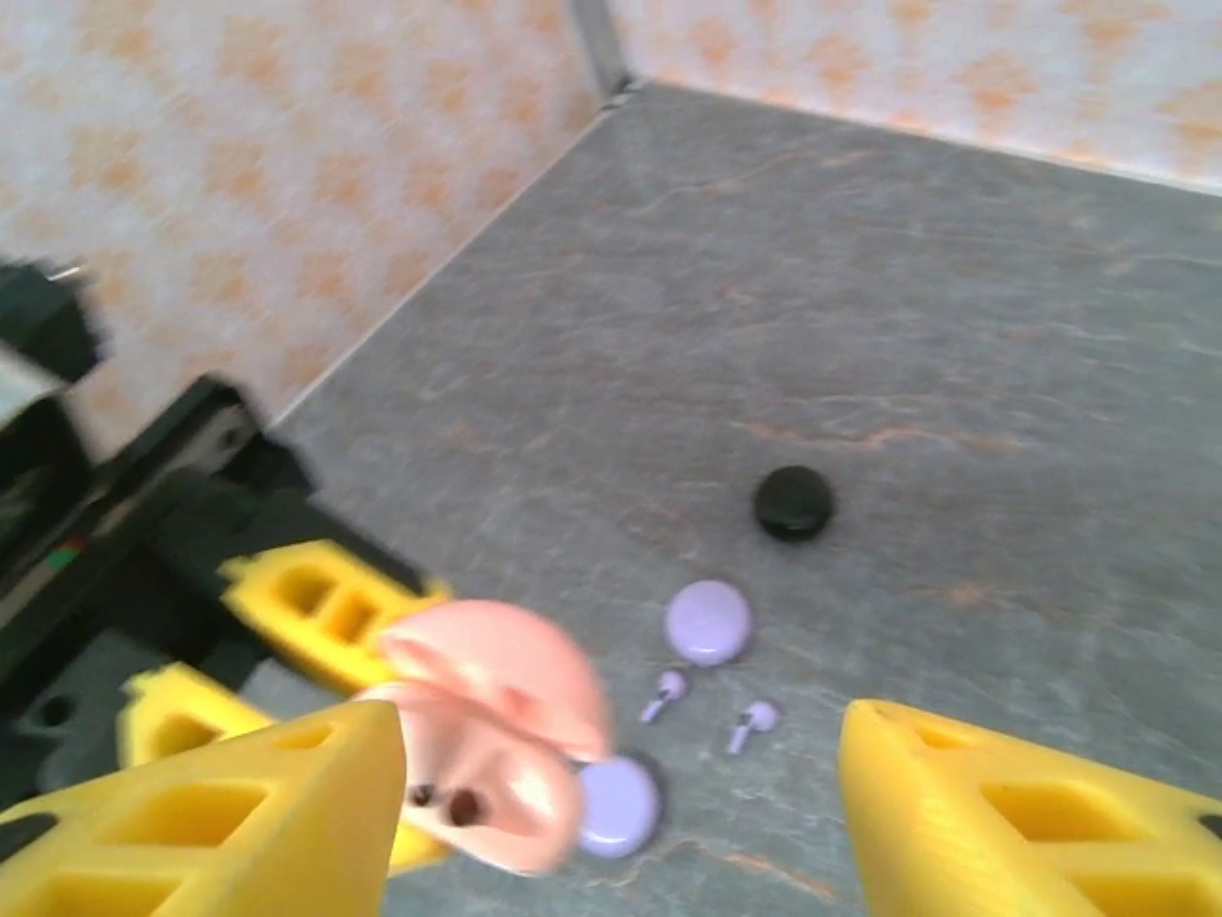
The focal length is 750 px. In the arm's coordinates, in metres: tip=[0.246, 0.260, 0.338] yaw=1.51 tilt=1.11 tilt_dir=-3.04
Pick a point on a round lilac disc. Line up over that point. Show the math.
Round lilac disc: pixel (711, 612)
Spot straight below the gripper: below the image
Gap right in the image ≈ -0.045 m
Gap up in the image ≈ 0.152 m
Image right, in the arm's axes = (cos(yaw), sin(yaw)) = (cos(1.51), sin(1.51)) = (0.061, 0.998)
Image up, in the arm's axes = (-sin(yaw), cos(yaw)) = (-0.998, 0.061)
Move = gap right × image right + gap up × image up = -0.045 × (0.061, 0.998) + 0.152 × (-0.998, 0.061) = (-0.154, -0.036) m
Goal = tip + move = (0.246, 0.260) + (-0.154, -0.036) = (0.092, 0.224) m
Distance to move = √((-0.154)² + (-0.036)²) = 0.158 m
Lined up before the move (within 0.02 m)? 0.158 ≥ 0.02, so no
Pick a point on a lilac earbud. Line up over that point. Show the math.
Lilac earbud: pixel (760, 717)
Spot straight below the gripper: below the image
Gap right in the image ≈ -0.026 m
Gap up in the image ≈ 0.094 m
Image right, in the arm's axes = (cos(yaw), sin(yaw)) = (cos(1.51), sin(1.51)) = (0.061, 0.998)
Image up, in the arm's axes = (-sin(yaw), cos(yaw)) = (-0.998, 0.061)
Move = gap right × image right + gap up × image up = -0.026 × (0.061, 0.998) + 0.094 × (-0.998, 0.061) = (-0.095, -0.020) m
Goal = tip + move = (0.246, 0.260) + (-0.095, -0.020) = (0.151, 0.240) m
Distance to move = √((-0.095)² + (-0.020)²) = 0.097 m
Lined up before the move (within 0.02 m)? 0.097 ≥ 0.02, so no
